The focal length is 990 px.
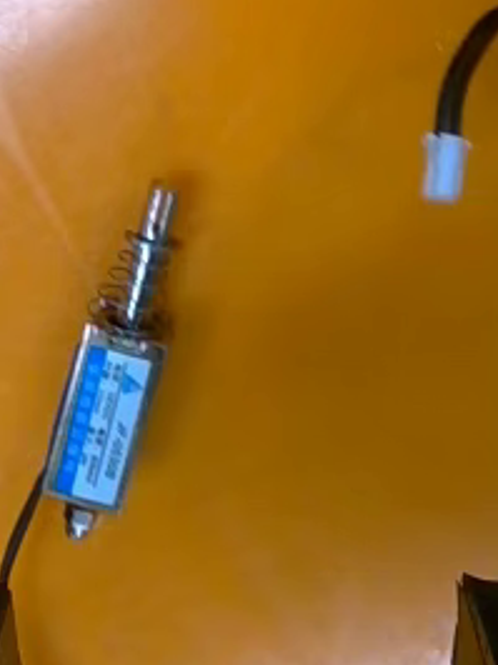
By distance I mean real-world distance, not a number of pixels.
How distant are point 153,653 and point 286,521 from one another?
35mm

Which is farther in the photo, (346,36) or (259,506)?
(259,506)

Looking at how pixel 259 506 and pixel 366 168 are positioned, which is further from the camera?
pixel 259 506

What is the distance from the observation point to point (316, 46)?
15.4cm

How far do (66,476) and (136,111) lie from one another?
0.059 m

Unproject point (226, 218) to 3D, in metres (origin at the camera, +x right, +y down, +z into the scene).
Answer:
(-0.004, -0.019, 0.164)

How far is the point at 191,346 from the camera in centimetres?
17.1

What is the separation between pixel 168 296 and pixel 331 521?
5.0 centimetres

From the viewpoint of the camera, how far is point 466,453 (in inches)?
6.96

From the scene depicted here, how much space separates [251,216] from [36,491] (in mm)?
61

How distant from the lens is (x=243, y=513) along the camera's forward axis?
0.595 feet

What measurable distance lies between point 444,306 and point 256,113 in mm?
45

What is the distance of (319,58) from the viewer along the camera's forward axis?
0.155 metres

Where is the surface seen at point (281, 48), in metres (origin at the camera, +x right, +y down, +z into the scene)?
(0.005, -0.046, 0.154)

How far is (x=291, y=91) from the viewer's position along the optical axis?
15.6 cm

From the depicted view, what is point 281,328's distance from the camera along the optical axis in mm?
170

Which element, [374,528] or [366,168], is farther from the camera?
[374,528]

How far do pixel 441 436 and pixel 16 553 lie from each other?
7.8 centimetres

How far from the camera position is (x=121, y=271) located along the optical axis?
0.548 ft

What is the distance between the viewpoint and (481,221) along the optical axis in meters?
0.163

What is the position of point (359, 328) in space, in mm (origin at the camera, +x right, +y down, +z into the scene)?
(19, -1, 170)
